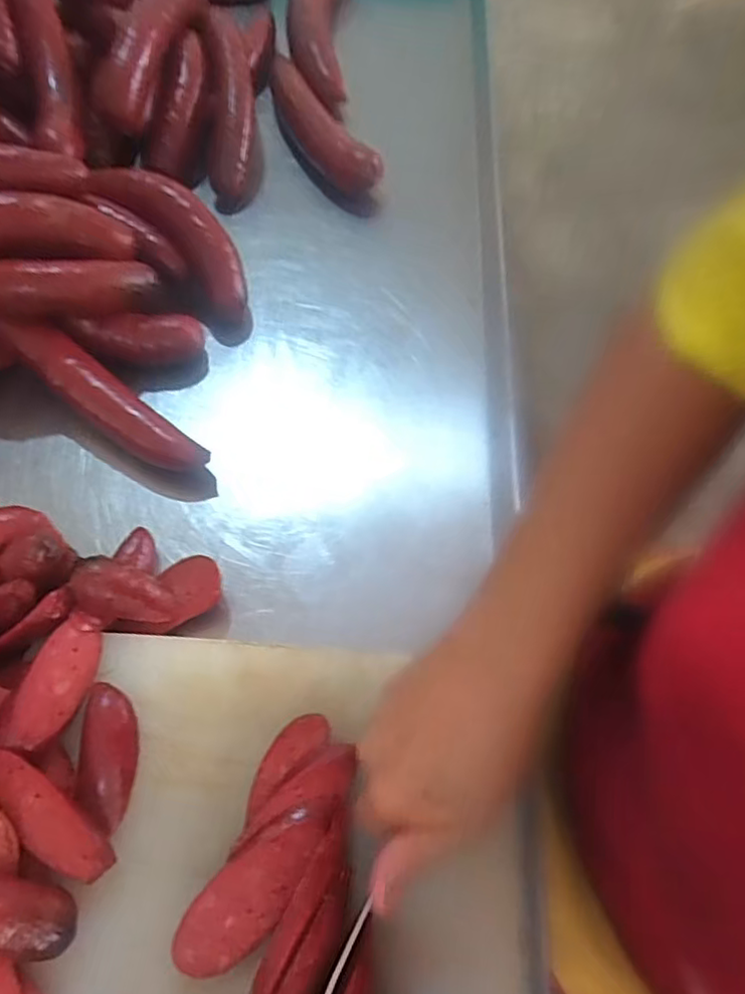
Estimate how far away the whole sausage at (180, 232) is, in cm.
52.6
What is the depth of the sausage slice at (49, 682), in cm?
37.9
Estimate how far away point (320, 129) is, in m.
0.598
